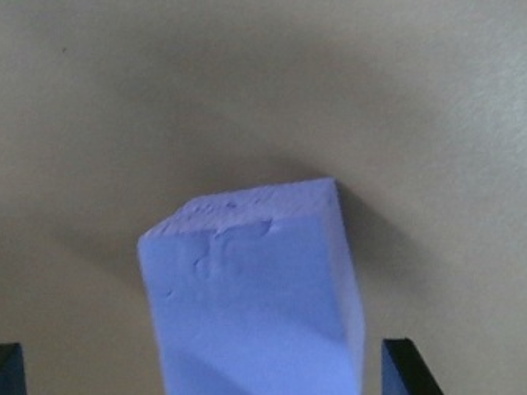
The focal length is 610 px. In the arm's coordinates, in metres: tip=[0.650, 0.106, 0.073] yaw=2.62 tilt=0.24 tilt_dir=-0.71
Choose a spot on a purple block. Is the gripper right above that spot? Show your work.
Purple block: at (248, 300)
Spot straight below the gripper: (219, 329)
Gap right in the picture: about 0.009 m
Gap up in the picture: about 0.009 m
Picture right, in the arm's axes = (cos(yaw), sin(yaw)) = (cos(2.62), sin(2.62)) = (-0.867, 0.498)
Picture up, in the arm's axes = (-sin(yaw), cos(yaw)) = (-0.498, -0.867)
Move = gap right * picture right + gap up * picture up = 0.009 * (-0.867, 0.498) + 0.009 * (-0.498, -0.867) = (-0.012, -0.003) m
Goal = tip + move = (0.650, 0.106) + (-0.012, -0.003) = (0.638, 0.103) m
Distance to move = sqrt((-0.012)^2 + (-0.003)^2) = 0.012 m
Lined up (within 0.02 m)? 0.012 < 0.02, so yes
